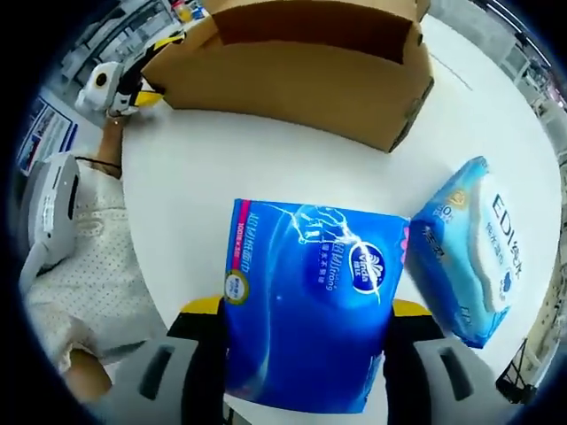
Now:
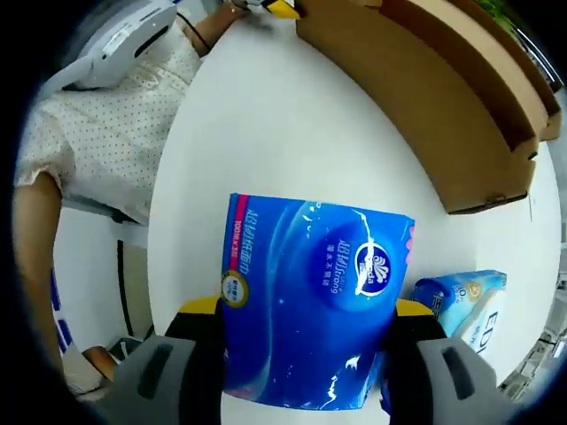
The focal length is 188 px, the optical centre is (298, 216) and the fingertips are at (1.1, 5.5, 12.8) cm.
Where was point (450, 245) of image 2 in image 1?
[413, 173]
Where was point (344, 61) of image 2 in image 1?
[222, 104]
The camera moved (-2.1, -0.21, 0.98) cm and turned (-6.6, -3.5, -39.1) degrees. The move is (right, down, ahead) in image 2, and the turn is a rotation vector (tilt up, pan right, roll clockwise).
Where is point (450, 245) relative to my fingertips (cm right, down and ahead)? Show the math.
In image 1: (413, 173)
Lens distortion: too large to triangulate
Estimated depth ≈ 13.5 cm
Right of the camera ≈ 14.7 cm
Down from the camera ≈ 2.9 cm
From the fingertips = (right, down, depth) - fingertips = (14.7, 2.9, 13.5) - (1.1, 5.5, 12.8) = (13.6, -2.6, 0.7) cm
If I closed now, would that point be between the fingertips? no
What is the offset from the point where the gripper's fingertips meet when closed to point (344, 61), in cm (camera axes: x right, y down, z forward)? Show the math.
In image 1: (222, 104)
Lens distortion: too large to triangulate
Estimated depth ≈ 14.9 cm
Right of the camera ≈ 5.1 cm
Down from the camera ≈ -17.1 cm
From the fingertips = (right, down, depth) - fingertips = (5.1, -17.1, 14.9) - (1.1, 5.5, 12.8) = (4.0, -22.6, 2.1) cm
If I closed now, would that point be between the fingertips? no
